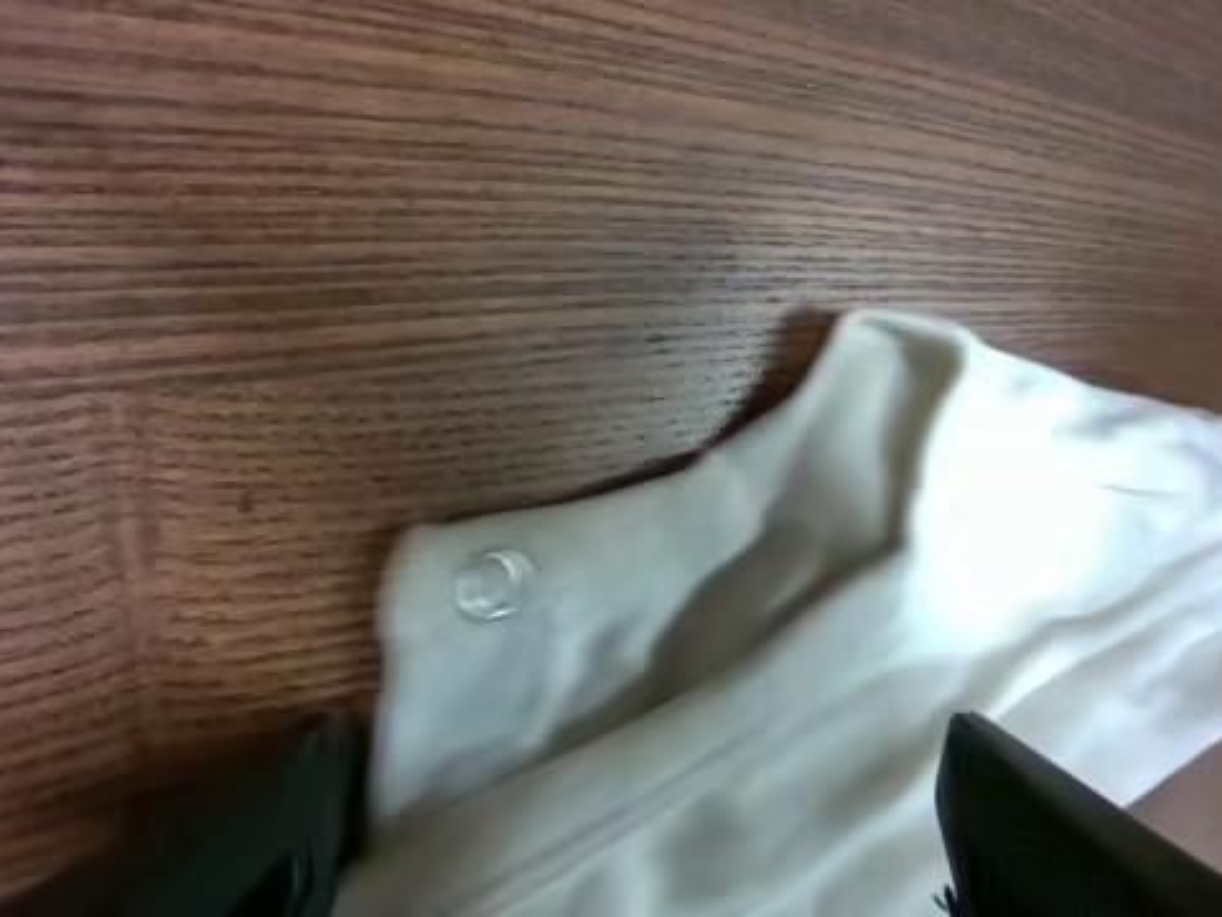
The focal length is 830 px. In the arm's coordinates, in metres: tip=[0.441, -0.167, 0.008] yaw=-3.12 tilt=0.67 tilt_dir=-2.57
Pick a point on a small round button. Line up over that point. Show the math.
Small round button: at (495, 576)
Where the gripper would land: (553, 691)
Gap right in the picture ≈ -0.008 m
Gap up in the picture ≈ 0.017 m
Picture right, in the arm's axes = (cos(yaw), sin(yaw)) = (cos(-3.12), sin(-3.12)) = (-1.000, -0.022)
Picture up, in the arm's axes = (-sin(yaw), cos(yaw)) = (0.022, -1.000)
Move = gap right · picture right + gap up · picture up = -0.008 · (-1.000, -0.022) + 0.017 · (0.022, -1.000) = (0.008, -0.017) m
Target = tip + move = (0.441, -0.167) + (0.008, -0.017) = (0.449, -0.184) m
Distance to move = √(0.008² + (-0.017)²) = 0.019 m
Lined up before moving (within 0.02 m)? 0.019 < 0.02, so yes
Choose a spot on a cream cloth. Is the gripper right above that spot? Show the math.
Cream cloth: at (996, 538)
Where the gripper would land: (553, 691)
Gap right in the picture ≈ 0.097 m
Gap up in the picture ≈ 0.010 m
Picture right, in the arm's axes = (cos(yaw), sin(yaw)) = (cos(-3.12), sin(-3.12)) = (-1.000, -0.022)
Picture up, in the arm's axes = (-sin(yaw), cos(yaw)) = (0.022, -1.000)
Move = gap right · picture right + gap up · picture up = 0.097 · (-1.000, -0.022) + 0.010 · (0.022, -1.000) = (-0.097, -0.012) m
Target = tip + move = (0.441, -0.167) + (-0.097, -0.012) = (0.344, -0.179) m
Distance to move = √((-0.097)² + (-0.012)²) = 0.098 m
Lined up (within 0.02 m)? 0.098 ≥ 0.02, so no
